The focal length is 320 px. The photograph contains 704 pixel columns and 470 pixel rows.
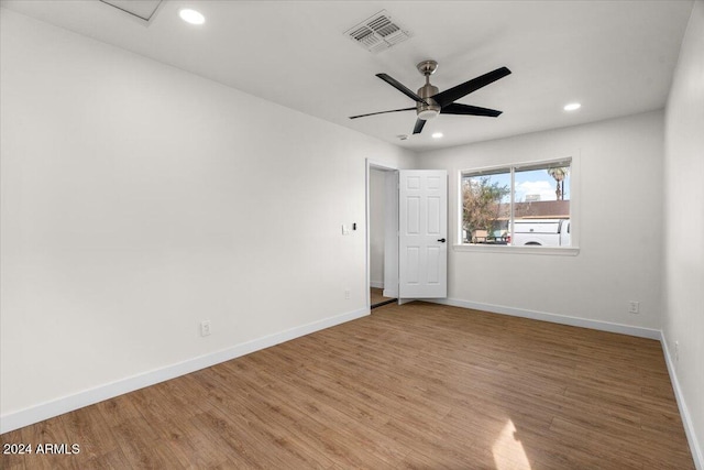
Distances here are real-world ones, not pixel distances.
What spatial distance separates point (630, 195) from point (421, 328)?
294 cm

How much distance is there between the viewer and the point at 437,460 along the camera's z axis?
1.76 metres

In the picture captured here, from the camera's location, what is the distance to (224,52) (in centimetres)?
250

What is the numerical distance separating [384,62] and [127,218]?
2366 mm

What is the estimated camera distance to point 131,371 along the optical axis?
8.22 ft

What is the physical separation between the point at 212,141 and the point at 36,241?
1.49 metres

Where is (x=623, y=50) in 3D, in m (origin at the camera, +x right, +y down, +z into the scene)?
(2.03, -1.38, 2.41)

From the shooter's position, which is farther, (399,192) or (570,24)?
(399,192)

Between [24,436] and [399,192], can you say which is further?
[399,192]

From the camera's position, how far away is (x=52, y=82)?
2172 millimetres

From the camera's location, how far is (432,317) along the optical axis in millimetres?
4555

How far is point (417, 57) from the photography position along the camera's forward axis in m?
2.53

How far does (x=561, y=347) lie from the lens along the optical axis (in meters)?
3.42

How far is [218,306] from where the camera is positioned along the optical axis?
3.04 meters

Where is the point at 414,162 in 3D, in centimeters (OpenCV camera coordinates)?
(110, -128, 570)

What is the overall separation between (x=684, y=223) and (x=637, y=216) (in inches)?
76.7

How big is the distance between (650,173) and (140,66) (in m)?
5.25

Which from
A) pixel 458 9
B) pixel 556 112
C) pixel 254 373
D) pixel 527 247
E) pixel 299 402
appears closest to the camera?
pixel 458 9

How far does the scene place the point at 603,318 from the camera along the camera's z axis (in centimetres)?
401

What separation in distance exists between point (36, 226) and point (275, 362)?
2.06 metres

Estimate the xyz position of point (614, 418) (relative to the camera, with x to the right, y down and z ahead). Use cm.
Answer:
(174, 122, 214)

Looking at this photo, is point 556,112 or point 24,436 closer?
point 24,436

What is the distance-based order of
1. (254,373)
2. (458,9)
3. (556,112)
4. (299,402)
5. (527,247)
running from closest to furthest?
(458,9), (299,402), (254,373), (556,112), (527,247)
